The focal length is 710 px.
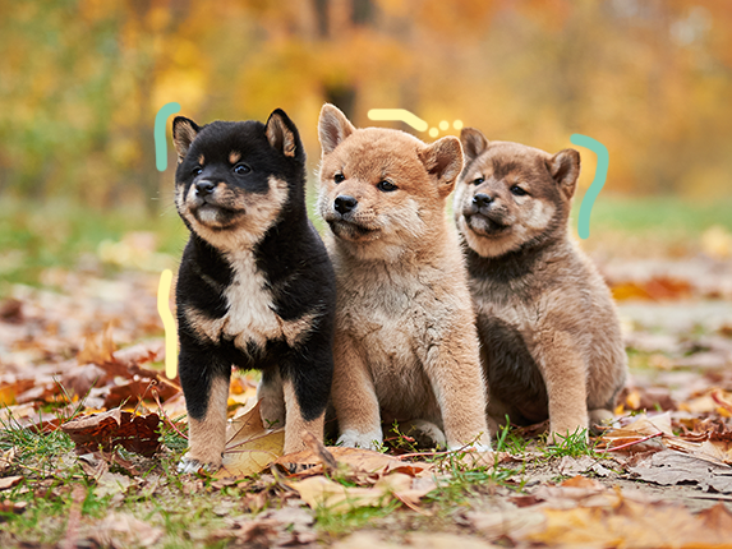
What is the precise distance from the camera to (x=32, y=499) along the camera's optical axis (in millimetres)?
2724

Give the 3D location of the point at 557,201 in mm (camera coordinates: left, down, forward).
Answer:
(-1054, -404, 3917)

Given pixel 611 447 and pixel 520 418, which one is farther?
pixel 520 418

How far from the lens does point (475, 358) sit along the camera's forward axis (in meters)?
3.41

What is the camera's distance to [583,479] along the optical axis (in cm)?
287

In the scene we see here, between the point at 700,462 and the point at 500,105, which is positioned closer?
the point at 700,462

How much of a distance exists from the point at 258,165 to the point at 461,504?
160cm

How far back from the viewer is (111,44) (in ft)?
53.3

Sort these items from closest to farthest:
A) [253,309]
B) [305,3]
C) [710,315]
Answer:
[253,309] → [710,315] → [305,3]

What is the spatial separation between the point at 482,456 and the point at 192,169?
177 cm

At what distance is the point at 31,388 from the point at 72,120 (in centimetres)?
1447

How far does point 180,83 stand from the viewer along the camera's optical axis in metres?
15.1

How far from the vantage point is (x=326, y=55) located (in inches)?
443

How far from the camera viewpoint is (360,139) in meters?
3.53

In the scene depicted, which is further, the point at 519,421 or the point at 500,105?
the point at 500,105

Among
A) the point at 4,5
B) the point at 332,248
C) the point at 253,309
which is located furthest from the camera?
the point at 4,5

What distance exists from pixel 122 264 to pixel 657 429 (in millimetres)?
9321

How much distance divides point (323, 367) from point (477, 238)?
131 cm

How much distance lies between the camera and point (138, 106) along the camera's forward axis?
55.9ft

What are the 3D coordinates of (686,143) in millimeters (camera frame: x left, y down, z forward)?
(-16844, -6877, 37391)

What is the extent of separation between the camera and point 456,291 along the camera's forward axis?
11.5 ft

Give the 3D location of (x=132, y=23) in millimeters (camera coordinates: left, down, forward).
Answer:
(5187, -5571, 15835)

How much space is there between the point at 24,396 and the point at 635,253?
14472mm
